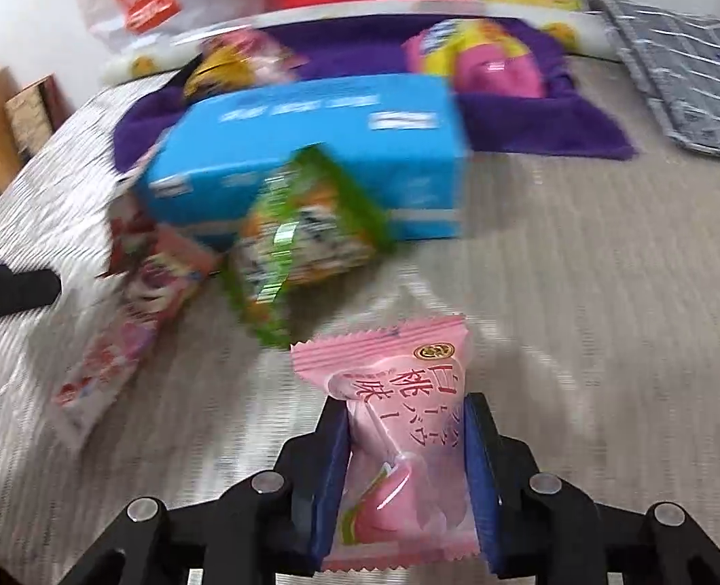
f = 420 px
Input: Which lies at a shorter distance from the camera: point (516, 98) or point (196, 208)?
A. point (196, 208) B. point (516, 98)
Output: A
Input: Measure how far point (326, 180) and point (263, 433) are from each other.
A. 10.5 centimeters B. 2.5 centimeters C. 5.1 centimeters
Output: A
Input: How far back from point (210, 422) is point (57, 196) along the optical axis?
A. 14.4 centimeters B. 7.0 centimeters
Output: A
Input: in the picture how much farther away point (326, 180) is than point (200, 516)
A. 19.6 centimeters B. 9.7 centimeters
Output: B
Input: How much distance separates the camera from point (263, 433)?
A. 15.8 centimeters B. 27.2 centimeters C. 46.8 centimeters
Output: A
